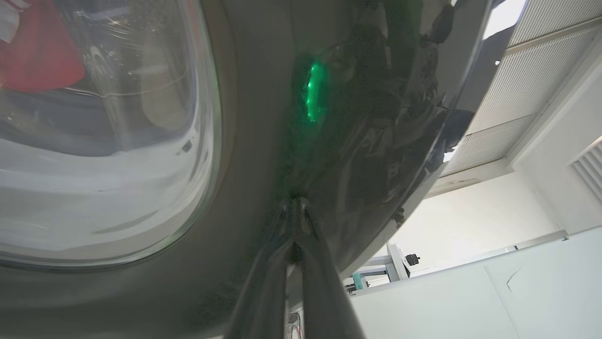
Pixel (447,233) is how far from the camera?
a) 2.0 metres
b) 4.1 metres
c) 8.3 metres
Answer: a)
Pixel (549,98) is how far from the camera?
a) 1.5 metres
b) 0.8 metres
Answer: a)
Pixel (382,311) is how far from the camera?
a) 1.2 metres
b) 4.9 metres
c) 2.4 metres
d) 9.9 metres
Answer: a)
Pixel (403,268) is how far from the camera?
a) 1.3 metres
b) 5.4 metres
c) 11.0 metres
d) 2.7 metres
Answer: a)
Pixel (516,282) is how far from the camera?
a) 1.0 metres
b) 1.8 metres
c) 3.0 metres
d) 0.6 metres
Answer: a)
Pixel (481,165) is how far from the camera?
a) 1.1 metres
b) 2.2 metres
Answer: b)
